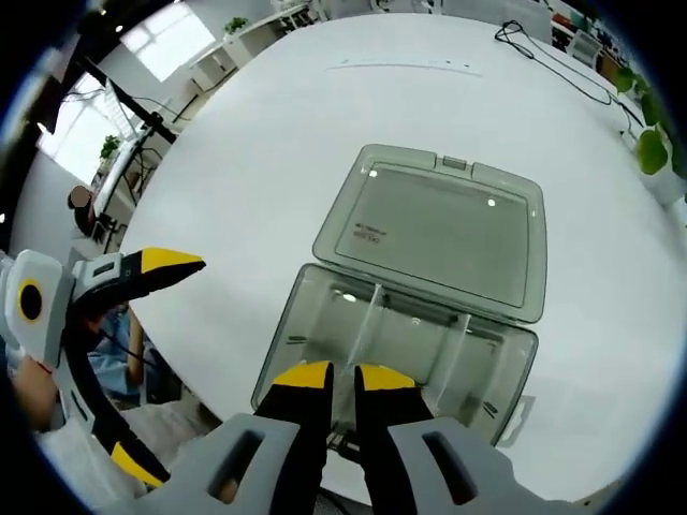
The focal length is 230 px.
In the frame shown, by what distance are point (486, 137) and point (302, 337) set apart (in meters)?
0.274

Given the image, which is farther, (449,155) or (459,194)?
(449,155)

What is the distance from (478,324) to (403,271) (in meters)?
0.068

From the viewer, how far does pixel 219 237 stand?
0.818 feet

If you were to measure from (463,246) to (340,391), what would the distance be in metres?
0.142

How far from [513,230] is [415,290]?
0.312 feet

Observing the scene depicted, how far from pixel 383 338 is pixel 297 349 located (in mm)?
67

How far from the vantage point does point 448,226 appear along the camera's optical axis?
5.94 inches

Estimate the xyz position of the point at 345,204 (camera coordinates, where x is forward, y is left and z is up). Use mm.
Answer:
(171, -1, 45)

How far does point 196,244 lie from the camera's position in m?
0.262

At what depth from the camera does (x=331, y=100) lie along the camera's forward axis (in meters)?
0.275

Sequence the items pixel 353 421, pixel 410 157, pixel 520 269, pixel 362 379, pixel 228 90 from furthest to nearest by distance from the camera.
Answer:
pixel 228 90
pixel 410 157
pixel 353 421
pixel 520 269
pixel 362 379

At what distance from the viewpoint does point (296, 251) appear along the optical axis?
0.208 metres

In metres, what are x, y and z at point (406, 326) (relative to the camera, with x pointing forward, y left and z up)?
(0.161, -0.046, -0.048)

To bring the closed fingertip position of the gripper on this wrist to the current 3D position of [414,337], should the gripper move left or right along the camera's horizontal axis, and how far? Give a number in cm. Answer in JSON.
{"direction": "right", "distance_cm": 4.8}

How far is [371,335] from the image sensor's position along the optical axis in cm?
16.6

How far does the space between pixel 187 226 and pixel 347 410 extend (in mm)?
323

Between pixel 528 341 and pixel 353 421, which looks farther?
pixel 353 421

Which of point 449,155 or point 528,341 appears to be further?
point 449,155

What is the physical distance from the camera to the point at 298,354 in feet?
0.554

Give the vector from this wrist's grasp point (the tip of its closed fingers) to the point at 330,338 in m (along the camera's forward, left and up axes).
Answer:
(0.048, 0.015, 0.002)

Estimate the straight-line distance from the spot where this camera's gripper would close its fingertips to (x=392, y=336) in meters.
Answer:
0.049

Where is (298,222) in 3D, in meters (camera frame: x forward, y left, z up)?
(0.218, 0.044, 0.040)

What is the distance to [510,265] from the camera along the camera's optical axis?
0.418 feet

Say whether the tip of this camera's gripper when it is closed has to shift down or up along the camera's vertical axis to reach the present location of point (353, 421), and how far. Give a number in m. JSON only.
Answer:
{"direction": "down", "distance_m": 0.061}

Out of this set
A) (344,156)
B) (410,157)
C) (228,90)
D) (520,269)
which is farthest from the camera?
(228,90)

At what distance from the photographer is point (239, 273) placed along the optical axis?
0.730 ft
